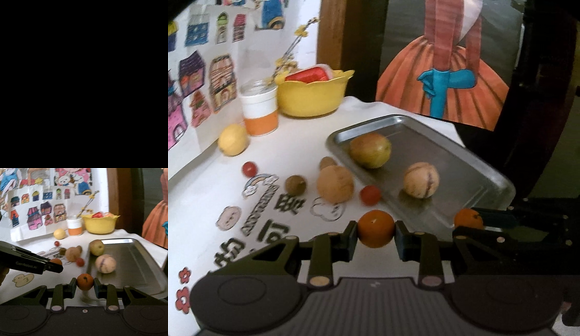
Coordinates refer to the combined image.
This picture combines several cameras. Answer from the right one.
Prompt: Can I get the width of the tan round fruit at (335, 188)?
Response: about 1.7 in

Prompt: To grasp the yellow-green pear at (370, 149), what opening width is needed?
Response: about 2.5 in

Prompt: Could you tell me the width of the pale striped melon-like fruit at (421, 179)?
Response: about 1.8 in

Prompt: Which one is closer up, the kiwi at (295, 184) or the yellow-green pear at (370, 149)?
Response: the kiwi

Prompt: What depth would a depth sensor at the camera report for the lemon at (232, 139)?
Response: about 9.9 in

